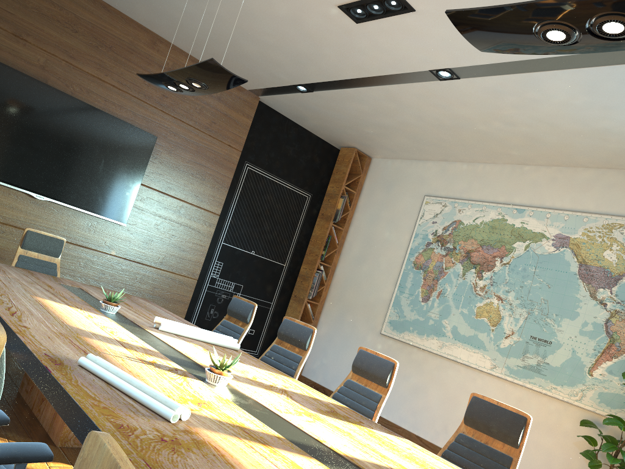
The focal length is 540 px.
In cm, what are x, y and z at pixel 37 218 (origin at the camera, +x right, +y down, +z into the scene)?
(-302, -45, 595)

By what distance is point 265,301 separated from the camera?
27.4 ft

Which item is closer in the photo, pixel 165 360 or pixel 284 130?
pixel 165 360

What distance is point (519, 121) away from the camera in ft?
18.2

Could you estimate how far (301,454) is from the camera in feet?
6.68

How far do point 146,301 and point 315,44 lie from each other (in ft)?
9.88

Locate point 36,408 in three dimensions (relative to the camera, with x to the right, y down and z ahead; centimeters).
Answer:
(-188, 101, 368)

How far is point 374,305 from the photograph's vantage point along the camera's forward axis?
308 inches

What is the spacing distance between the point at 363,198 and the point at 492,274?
266cm

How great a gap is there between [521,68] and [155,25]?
407 centimetres

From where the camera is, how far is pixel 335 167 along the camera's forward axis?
8532 mm

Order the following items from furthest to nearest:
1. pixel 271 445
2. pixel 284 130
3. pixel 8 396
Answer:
1. pixel 284 130
2. pixel 8 396
3. pixel 271 445

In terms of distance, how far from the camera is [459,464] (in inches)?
125

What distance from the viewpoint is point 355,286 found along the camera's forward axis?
8167mm

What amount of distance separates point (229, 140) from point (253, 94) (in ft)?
2.43

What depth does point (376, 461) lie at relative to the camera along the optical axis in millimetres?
2286

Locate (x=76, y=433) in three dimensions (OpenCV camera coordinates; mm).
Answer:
(-754, 557, 1728)

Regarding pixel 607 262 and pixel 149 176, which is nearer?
pixel 607 262

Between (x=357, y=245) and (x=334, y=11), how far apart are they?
4.23 m

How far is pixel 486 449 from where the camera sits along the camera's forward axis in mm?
3140

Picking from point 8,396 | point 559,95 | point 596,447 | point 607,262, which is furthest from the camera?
point 607,262

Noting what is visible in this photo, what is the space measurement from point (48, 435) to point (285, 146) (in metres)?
5.58

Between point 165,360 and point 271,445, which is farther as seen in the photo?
point 165,360
